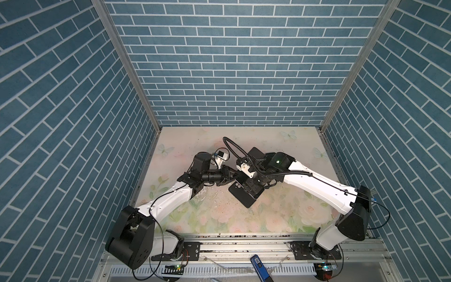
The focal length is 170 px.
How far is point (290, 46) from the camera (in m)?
0.849
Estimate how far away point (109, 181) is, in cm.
77.9
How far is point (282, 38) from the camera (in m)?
0.825
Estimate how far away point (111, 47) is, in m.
0.819
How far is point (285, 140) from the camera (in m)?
1.166
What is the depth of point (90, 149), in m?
0.677
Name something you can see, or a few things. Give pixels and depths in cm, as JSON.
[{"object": "blue handheld device", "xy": [263, 274], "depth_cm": 69.3}]
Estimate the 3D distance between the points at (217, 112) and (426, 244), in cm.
111.3
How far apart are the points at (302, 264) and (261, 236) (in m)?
0.198
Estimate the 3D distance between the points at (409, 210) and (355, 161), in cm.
33.3
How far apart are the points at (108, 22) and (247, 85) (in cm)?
70.2
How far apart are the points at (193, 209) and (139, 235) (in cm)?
47.4
